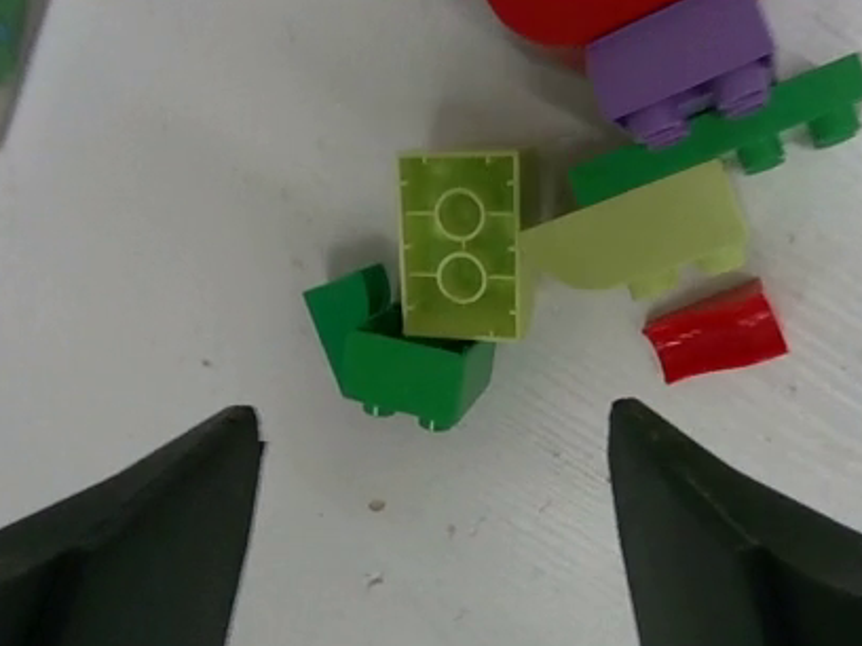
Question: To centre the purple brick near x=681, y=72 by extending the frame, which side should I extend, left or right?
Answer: Right.

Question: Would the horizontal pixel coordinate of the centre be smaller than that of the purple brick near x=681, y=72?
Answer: Yes.

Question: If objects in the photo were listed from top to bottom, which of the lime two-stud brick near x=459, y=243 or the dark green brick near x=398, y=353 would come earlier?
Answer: The lime two-stud brick.

